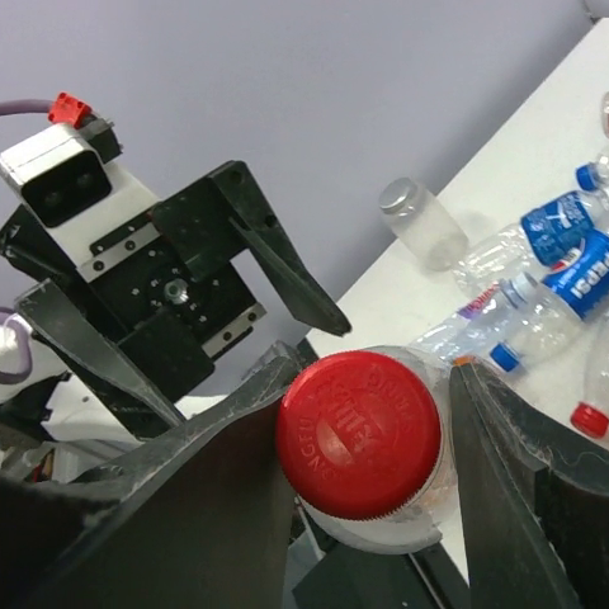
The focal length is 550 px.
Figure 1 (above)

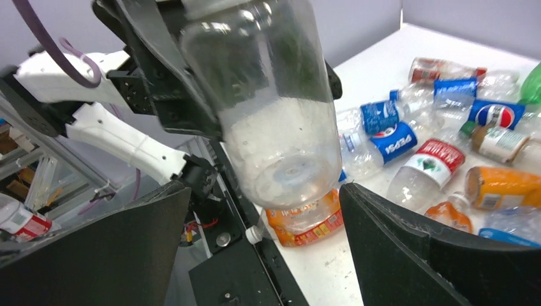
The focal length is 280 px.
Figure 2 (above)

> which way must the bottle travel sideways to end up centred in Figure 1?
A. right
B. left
B. left
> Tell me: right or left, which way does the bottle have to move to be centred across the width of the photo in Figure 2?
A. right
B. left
B. left
